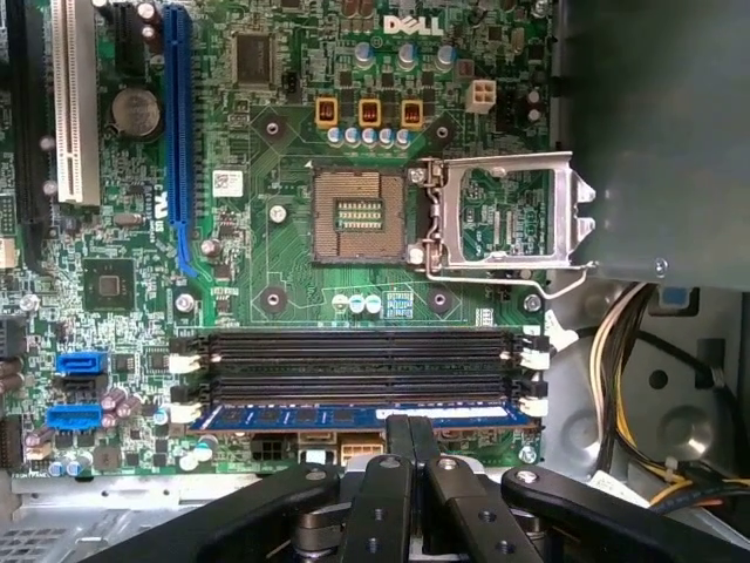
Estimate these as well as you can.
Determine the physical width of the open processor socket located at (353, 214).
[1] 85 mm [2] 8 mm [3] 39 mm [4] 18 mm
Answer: 3
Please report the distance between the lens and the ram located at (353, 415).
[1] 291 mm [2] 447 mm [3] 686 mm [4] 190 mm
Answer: 4
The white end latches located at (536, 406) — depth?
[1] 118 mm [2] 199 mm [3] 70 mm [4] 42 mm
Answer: 2
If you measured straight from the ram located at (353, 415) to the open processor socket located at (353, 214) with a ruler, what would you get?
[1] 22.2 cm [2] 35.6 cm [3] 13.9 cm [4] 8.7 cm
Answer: 4
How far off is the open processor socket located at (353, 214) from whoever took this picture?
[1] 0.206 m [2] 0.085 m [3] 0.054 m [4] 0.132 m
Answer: 1
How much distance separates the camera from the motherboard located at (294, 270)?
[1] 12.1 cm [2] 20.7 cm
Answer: 2
